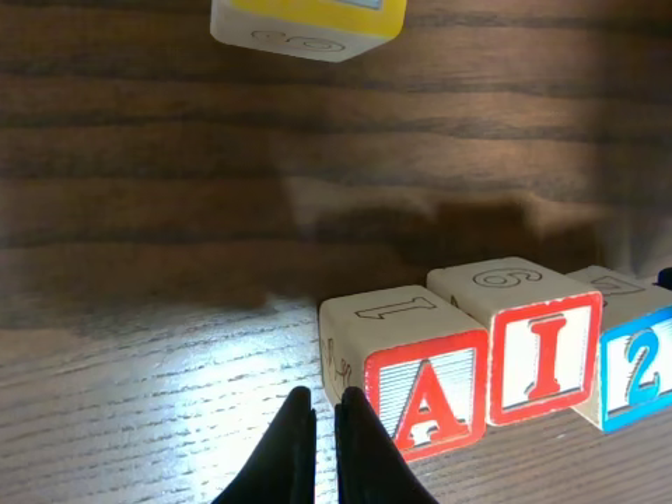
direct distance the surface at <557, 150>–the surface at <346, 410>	9 cm
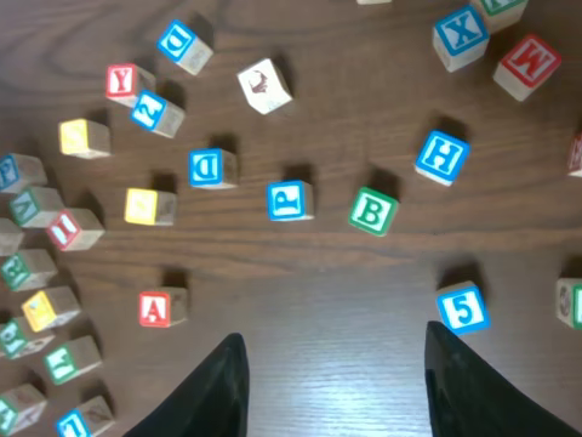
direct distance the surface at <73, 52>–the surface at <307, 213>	31 cm
